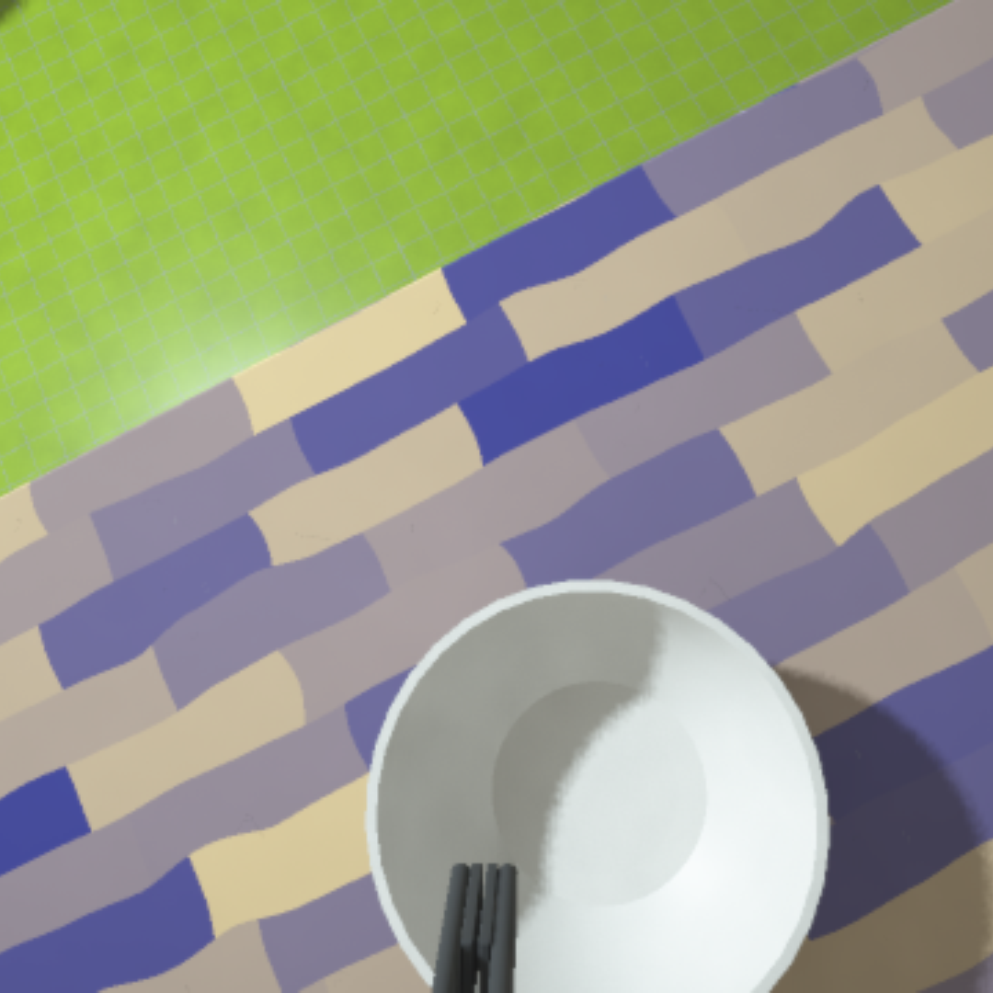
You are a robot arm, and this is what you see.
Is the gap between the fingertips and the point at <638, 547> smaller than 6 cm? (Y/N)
N

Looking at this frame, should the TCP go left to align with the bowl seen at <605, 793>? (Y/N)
N

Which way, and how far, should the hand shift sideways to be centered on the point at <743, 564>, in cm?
Around 7.4 cm right.

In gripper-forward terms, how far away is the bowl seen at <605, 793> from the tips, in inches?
Looks like 3.4 in.

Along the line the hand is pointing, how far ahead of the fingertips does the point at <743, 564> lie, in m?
0.112 m more.

